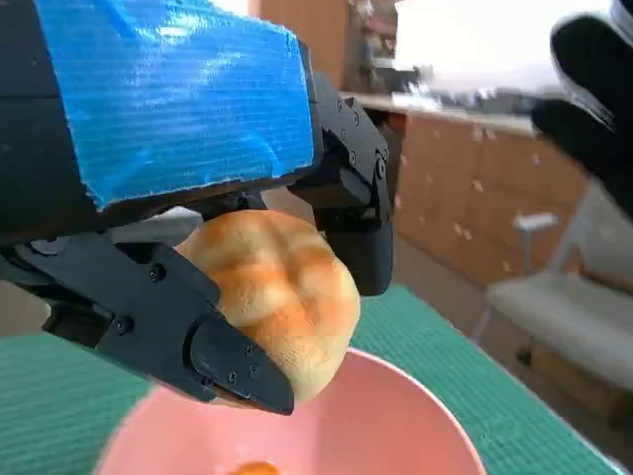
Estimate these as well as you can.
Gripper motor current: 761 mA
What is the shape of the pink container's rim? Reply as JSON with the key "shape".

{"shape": "round"}

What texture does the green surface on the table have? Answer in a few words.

Ribbed, with fine ridges

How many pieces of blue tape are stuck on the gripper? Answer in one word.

One

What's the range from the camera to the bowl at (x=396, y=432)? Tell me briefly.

Around 0.270 m.

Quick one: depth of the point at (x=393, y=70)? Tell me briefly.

Close to 2.976 m.

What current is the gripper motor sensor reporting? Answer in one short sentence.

The gripper motor current is 761 mA.

